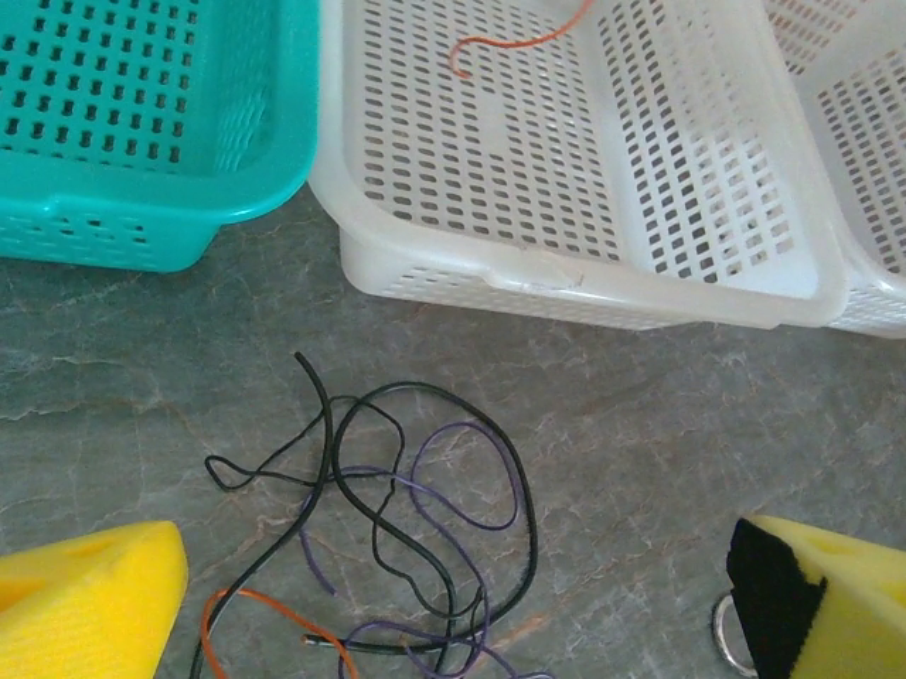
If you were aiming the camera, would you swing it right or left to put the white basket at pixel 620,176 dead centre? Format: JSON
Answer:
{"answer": "right"}
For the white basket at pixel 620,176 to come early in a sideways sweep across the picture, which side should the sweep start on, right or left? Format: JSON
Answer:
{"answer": "right"}
